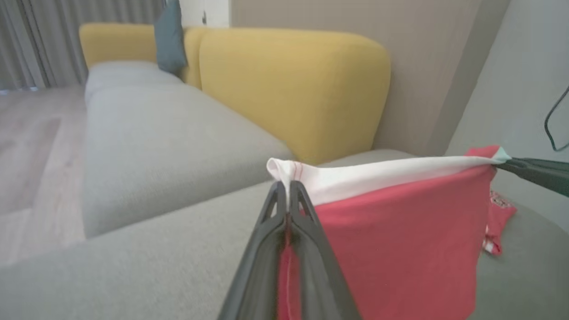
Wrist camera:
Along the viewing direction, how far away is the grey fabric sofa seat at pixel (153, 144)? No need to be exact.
about 59 centimetres
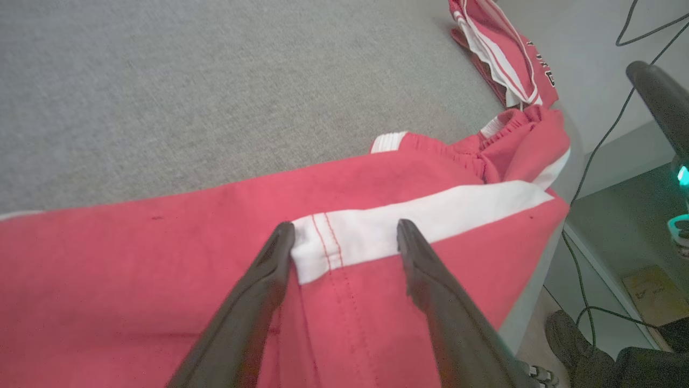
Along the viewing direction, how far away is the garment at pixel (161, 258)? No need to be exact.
about 9 centimetres
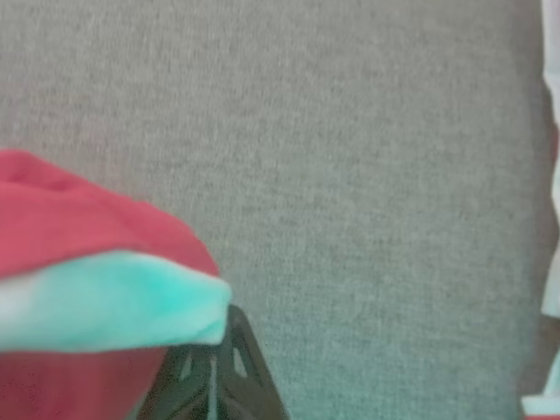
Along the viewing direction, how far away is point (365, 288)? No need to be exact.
about 14 centimetres
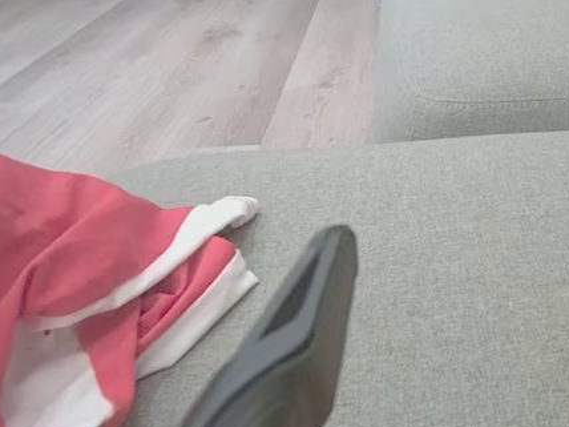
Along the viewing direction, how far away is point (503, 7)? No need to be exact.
about 80 centimetres
